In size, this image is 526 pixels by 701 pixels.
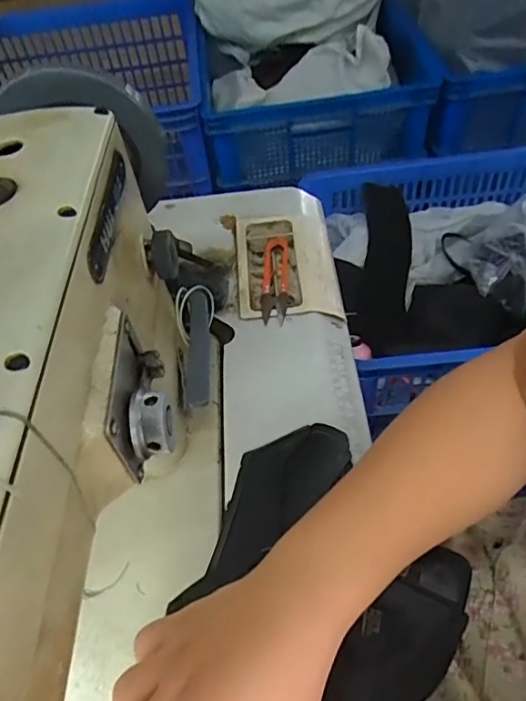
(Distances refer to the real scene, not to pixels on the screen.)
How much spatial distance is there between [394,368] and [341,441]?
251 mm

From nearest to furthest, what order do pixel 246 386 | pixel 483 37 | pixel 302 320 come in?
pixel 246 386 < pixel 302 320 < pixel 483 37

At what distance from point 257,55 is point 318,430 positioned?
1.336 meters

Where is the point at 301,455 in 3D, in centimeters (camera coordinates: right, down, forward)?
(3.0, 8.2, 42.1)

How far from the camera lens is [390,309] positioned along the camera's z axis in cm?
86.3

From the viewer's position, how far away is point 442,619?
34.6 cm

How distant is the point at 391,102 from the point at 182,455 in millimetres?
1195

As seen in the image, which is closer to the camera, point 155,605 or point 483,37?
point 155,605

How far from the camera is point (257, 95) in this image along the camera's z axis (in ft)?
4.599

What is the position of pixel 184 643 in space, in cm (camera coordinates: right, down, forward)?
(-4.1, 15.1, 27.8)

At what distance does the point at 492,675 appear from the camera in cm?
46.8

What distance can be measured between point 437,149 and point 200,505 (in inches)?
57.71

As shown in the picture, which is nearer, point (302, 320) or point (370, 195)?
point (302, 320)

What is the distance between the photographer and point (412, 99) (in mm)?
1335

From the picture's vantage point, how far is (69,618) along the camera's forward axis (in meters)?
0.237

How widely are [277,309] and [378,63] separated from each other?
1.005 metres

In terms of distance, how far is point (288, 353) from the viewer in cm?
48.9

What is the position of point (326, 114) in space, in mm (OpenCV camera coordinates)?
(155, -578, 1315)

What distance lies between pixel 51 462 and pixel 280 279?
367 mm

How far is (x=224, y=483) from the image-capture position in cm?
41.2

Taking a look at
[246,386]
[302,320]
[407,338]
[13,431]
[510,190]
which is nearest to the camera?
[13,431]

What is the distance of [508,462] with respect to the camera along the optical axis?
12.63 inches

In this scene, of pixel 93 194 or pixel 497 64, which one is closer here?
pixel 93 194
